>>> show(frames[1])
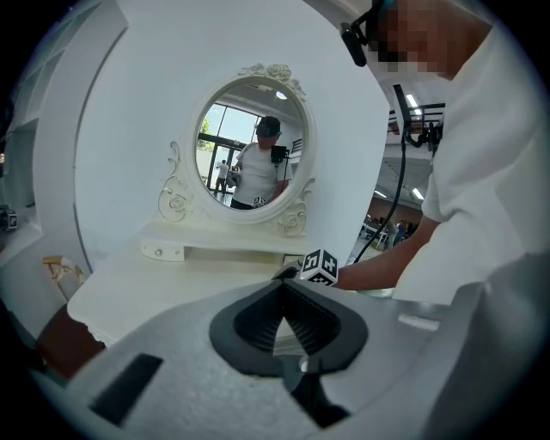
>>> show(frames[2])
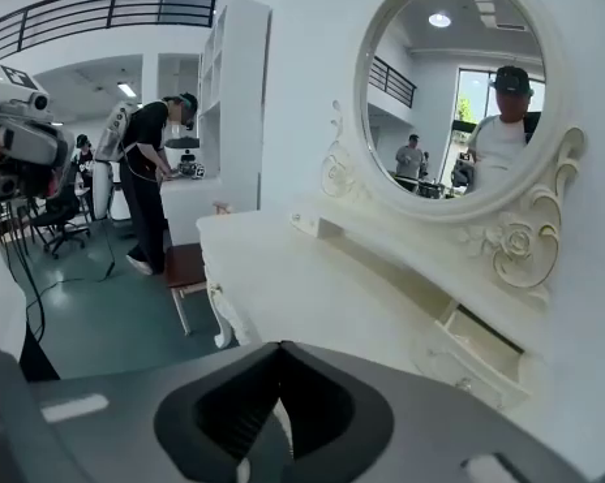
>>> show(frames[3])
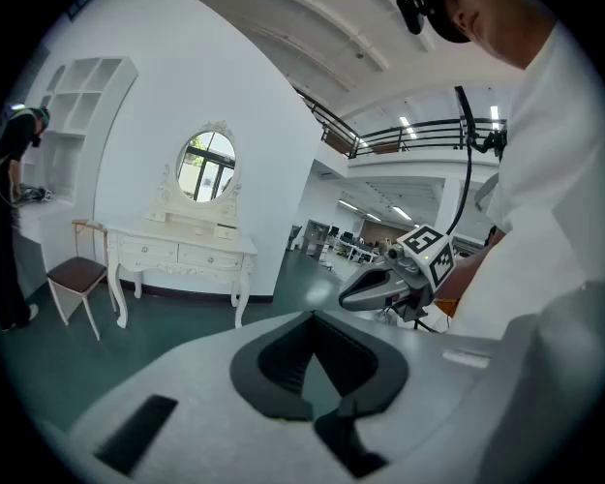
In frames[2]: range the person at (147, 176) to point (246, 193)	69.2 cm
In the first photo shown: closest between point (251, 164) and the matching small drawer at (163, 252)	The matching small drawer at (163, 252)
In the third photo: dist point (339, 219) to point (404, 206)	253.7 cm
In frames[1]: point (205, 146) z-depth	43.5 cm
